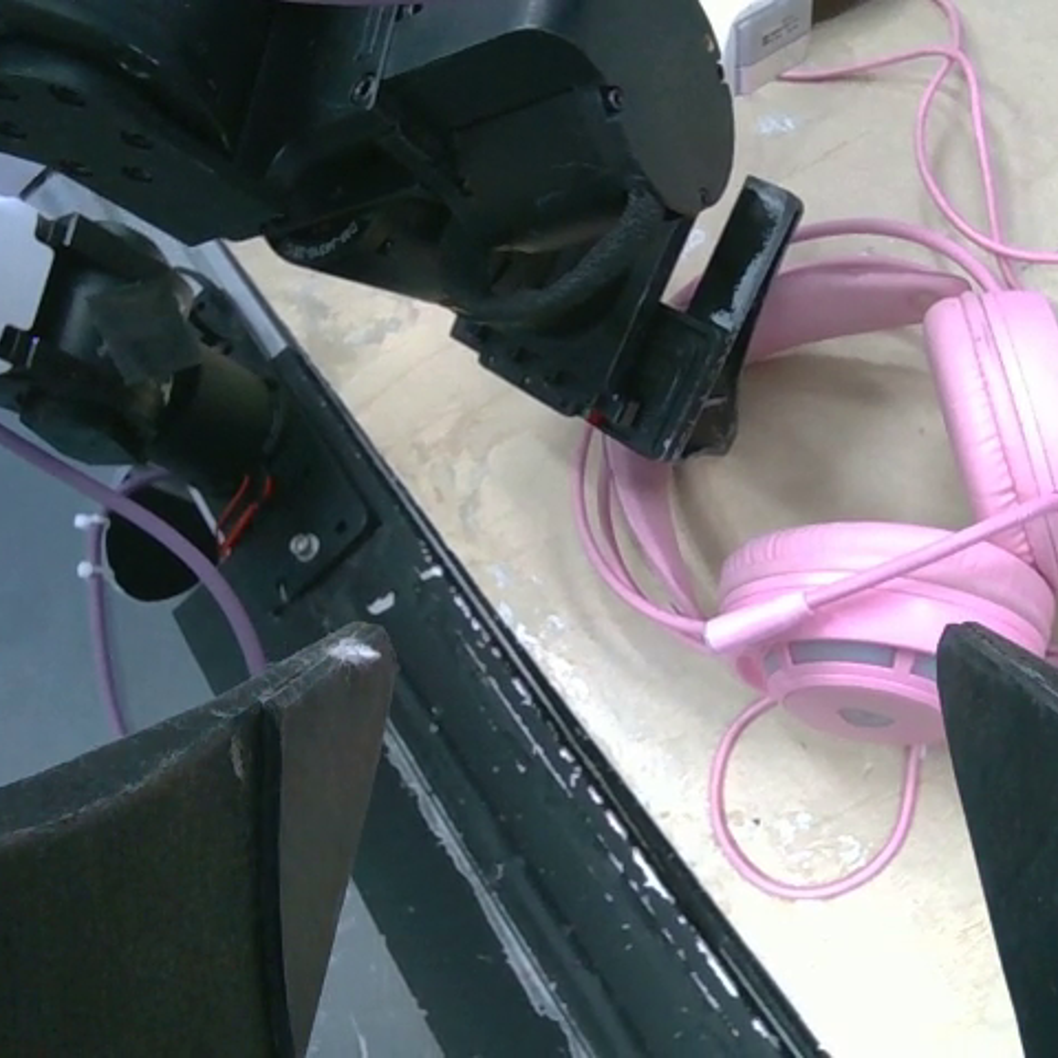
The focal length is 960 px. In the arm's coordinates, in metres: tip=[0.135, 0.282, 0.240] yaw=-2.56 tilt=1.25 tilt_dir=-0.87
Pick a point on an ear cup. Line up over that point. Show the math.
Ear cup: at (845, 671)
Going straight down, the gripper lands at: (882, 777)
Gap right in the picture ≈ 0.003 m
Gap up in the picture ≈ 0.023 m
Picture right, in the arm's axes = (cos(yaw), sin(yaw)) = (cos(-2.56), sin(-2.56)) = (-0.836, -0.549)
Picture up, in the arm's axes = (-sin(yaw), cos(yaw)) = (0.549, -0.836)
Move = gap right × picture right + gap up × picture up = 0.003 × (-0.836, -0.549) + 0.023 × (0.549, -0.836) = (0.010, -0.021) m
Target = tip + move = (0.135, 0.282) + (0.010, -0.021) = (0.145, 0.261) m
Length of the move = √(0.010² + (-0.021)²) = 0.023 m
Lined up already (within 0.02 m)? 0.023 ≥ 0.02, so no
